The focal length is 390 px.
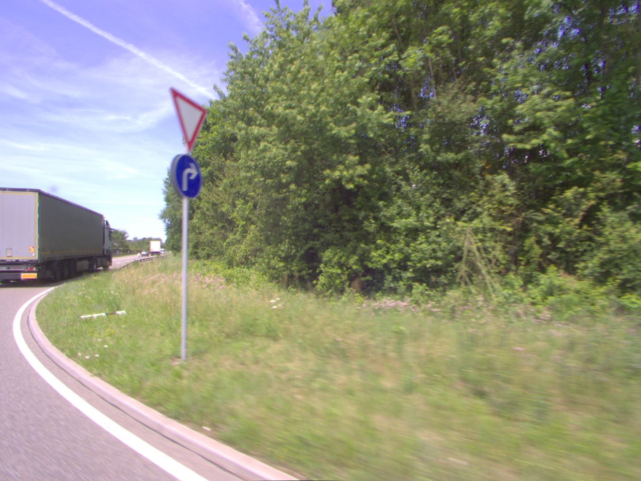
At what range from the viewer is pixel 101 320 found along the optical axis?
801 cm

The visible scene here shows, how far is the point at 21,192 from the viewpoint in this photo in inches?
606

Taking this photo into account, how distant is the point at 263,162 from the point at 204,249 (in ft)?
72.9

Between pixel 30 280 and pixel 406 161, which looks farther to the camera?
pixel 30 280

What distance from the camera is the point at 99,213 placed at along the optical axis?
2692cm

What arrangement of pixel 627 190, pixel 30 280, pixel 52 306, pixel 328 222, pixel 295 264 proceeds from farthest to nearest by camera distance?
pixel 30 280
pixel 295 264
pixel 328 222
pixel 627 190
pixel 52 306

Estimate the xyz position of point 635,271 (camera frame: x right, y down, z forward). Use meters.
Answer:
(6.50, 0.61, 8.53)

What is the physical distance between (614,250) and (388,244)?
16.8 feet

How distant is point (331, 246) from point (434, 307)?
3940 mm

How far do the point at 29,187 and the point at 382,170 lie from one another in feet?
46.5

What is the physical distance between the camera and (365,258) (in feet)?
38.9

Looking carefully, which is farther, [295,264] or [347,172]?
[295,264]

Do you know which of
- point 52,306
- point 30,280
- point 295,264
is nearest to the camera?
point 52,306

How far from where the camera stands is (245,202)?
2147 centimetres

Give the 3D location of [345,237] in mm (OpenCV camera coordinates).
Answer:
(778, -93, 12431)

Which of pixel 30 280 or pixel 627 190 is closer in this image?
pixel 627 190

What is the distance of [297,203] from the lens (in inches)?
521

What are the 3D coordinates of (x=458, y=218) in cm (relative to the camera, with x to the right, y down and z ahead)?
(381, -59, 1118)

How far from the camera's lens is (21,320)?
27.4 feet

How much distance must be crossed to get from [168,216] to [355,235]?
3556 centimetres

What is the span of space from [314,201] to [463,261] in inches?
190

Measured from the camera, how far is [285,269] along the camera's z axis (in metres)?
13.5

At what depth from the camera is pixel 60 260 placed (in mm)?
19192
